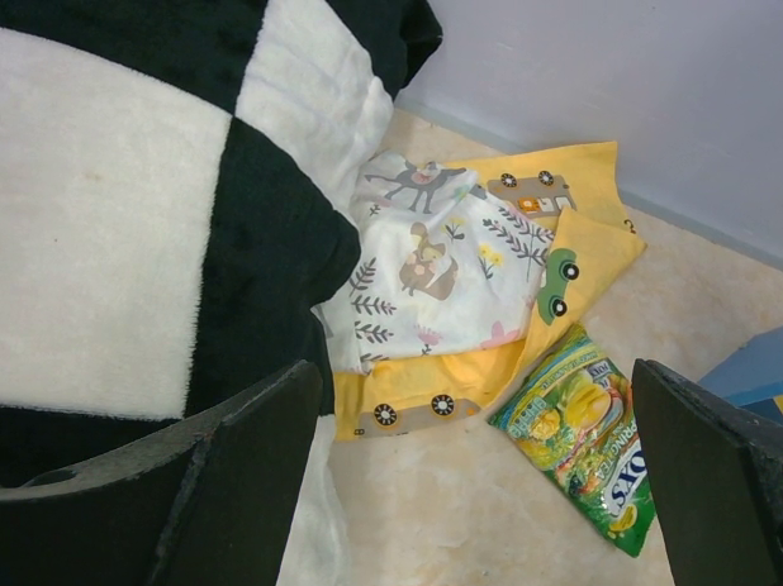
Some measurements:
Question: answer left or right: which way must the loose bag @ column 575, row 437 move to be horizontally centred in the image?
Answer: Left

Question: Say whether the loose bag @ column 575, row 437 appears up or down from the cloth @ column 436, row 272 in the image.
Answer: Down

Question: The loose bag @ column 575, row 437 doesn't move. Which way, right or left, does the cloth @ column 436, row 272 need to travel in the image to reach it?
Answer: Right

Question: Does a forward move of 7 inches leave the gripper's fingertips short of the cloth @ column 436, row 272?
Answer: Yes

